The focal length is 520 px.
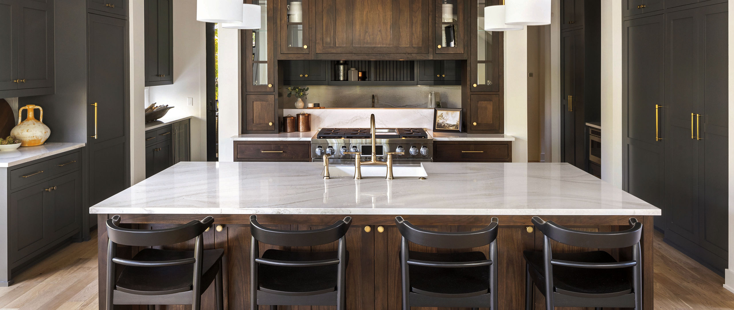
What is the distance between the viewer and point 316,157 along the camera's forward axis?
4902mm

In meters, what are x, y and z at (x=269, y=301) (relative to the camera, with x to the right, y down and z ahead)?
(-0.40, 0.60, 2.14)

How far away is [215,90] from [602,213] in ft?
19.2

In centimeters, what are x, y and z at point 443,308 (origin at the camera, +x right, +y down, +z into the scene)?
(37, 74, 254)

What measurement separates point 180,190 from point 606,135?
154 inches

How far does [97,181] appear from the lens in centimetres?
440

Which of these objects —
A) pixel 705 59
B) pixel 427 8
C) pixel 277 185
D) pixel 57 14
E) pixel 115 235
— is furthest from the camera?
pixel 427 8

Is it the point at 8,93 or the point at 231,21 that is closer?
the point at 231,21

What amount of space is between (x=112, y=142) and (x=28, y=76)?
2.95 feet

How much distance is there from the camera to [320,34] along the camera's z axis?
5062 mm

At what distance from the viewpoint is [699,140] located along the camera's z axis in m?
3.63

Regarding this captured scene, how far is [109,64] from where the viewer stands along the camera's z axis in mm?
4477

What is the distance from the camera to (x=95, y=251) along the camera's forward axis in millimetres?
4066

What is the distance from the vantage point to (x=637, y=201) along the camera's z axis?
2.30 m

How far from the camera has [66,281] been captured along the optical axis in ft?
11.2

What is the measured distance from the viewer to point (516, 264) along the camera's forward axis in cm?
246

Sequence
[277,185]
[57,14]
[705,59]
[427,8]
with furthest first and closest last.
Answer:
[427,8], [57,14], [705,59], [277,185]

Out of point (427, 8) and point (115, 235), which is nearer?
point (115, 235)

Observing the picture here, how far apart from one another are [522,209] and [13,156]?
10.7ft

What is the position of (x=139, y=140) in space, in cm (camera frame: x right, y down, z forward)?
(-219, -14, 505)

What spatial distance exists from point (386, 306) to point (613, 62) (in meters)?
3.34

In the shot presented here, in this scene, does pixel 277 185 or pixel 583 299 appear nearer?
pixel 583 299

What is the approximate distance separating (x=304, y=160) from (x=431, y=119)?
4.80 ft
